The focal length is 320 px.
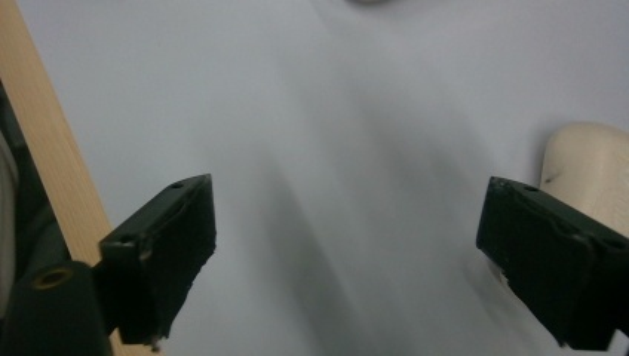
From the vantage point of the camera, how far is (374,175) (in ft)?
0.54

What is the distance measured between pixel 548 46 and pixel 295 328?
20.8cm

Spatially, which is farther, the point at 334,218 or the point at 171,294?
the point at 334,218

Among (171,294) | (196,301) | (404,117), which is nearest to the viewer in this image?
(171,294)

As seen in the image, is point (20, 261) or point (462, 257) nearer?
point (462, 257)

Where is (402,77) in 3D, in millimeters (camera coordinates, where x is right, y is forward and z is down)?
(49, 177, -56)

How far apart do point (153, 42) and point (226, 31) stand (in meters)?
0.04

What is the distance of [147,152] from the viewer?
6.43 inches

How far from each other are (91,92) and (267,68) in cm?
9.4

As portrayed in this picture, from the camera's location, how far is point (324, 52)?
178 mm

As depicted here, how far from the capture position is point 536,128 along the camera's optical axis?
6.83 inches

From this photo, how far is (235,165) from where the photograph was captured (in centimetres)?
16.3

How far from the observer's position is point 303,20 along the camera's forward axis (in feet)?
0.60

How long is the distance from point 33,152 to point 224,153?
0.10 metres

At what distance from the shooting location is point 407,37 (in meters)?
0.18

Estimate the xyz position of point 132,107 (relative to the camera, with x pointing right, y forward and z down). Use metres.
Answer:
(-0.095, 0.168, -0.037)

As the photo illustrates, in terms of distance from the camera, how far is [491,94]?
177mm
